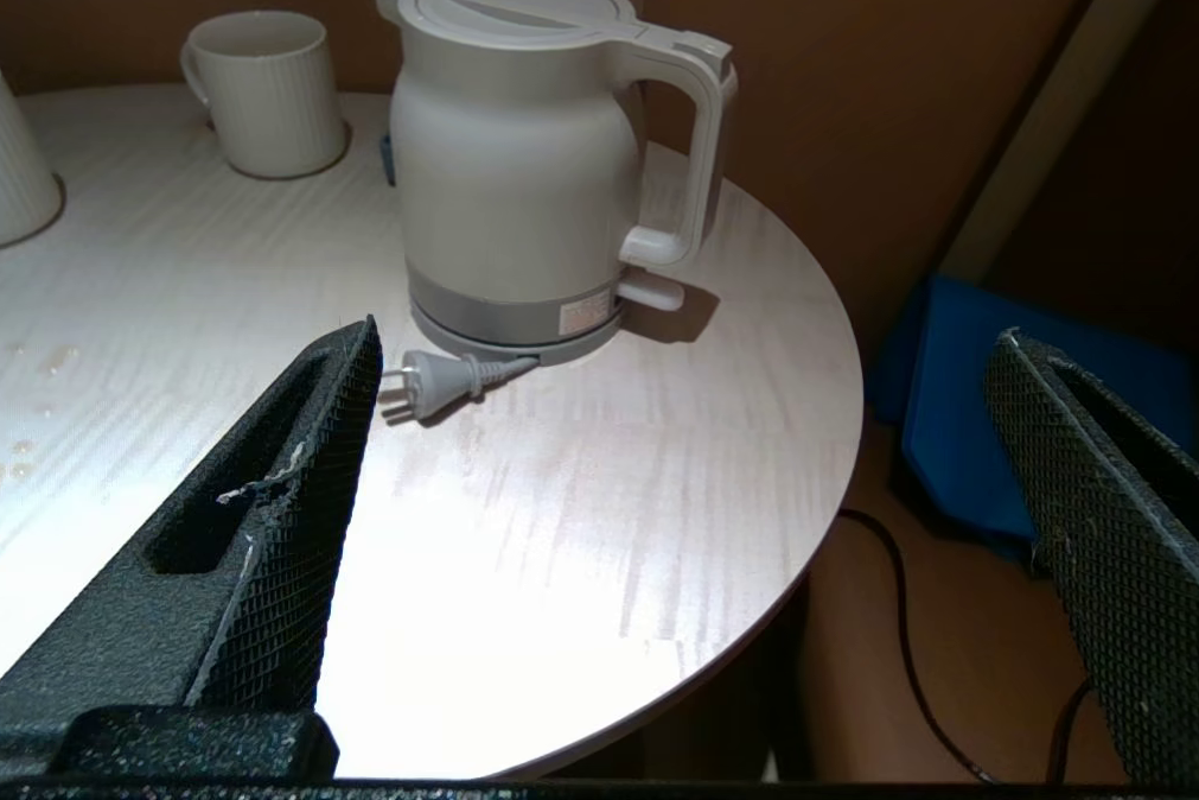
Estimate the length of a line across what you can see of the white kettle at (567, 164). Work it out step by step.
True span ≈ 16.9 cm
Edge pixels: (395, 167), (720, 163)
Apparent span = √((720 - 395)² + (167 - 163)²) = 325 px
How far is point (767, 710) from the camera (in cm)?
80.8
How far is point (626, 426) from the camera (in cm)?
41.4
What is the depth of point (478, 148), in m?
0.362
